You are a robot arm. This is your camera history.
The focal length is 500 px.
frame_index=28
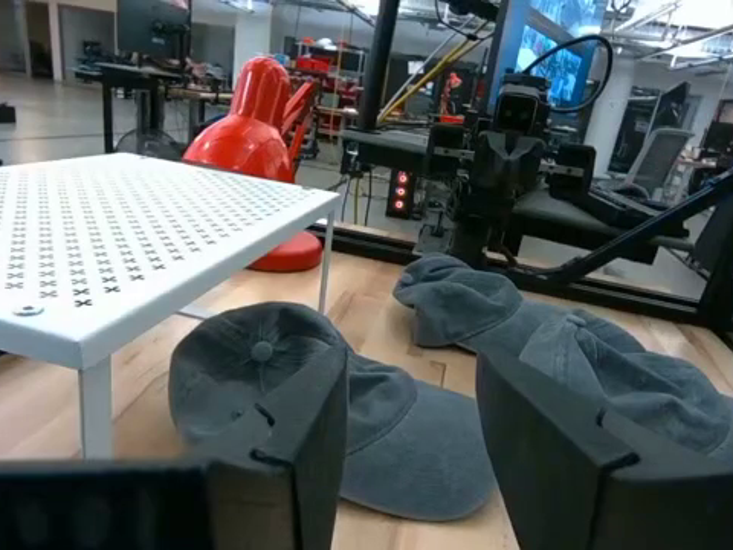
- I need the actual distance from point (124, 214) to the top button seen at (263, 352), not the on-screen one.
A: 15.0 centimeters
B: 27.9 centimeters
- A
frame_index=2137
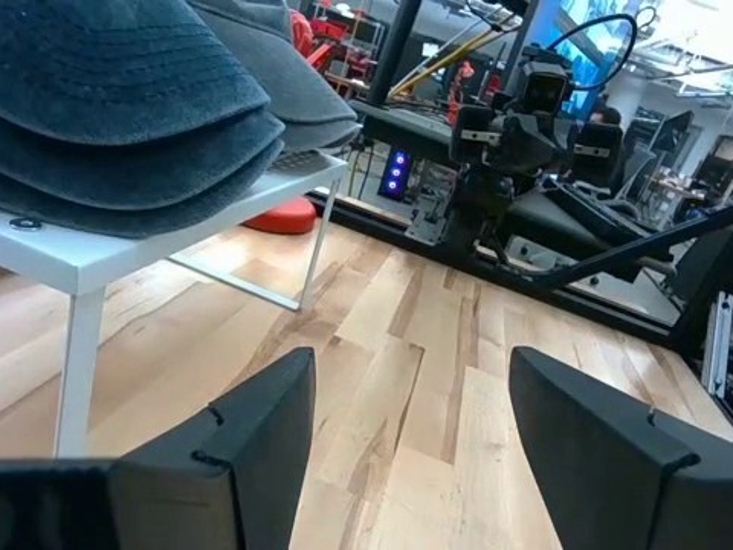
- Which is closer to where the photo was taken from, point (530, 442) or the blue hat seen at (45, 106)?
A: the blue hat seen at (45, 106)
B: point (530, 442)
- B
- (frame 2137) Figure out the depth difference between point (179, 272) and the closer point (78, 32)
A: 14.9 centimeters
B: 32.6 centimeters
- B
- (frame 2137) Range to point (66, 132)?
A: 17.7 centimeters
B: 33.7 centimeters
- A
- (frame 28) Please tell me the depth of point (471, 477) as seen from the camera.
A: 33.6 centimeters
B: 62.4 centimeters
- A
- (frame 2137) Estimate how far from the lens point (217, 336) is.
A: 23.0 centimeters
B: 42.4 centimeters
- B
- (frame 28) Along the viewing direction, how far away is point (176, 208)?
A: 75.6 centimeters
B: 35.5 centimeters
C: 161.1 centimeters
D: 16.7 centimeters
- B
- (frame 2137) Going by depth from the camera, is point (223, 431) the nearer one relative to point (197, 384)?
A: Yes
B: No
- A
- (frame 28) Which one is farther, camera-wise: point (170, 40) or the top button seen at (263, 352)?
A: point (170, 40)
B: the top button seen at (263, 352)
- A
